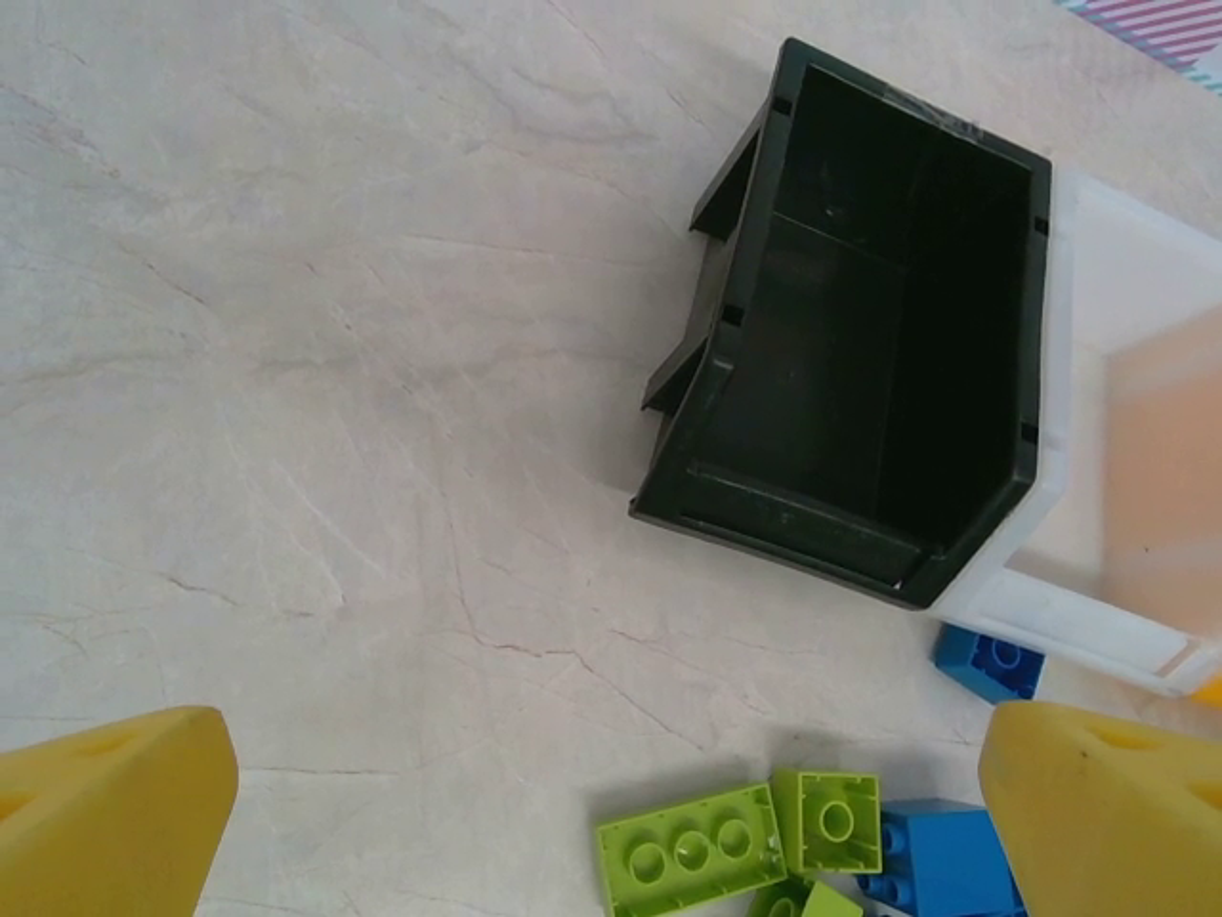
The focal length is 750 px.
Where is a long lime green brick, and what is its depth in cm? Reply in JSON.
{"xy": [711, 849], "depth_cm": 25.1}
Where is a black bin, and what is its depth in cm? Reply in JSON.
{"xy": [846, 392], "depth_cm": 33.1}
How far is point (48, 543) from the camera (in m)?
0.235
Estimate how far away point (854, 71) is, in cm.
28.1
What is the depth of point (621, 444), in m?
0.298
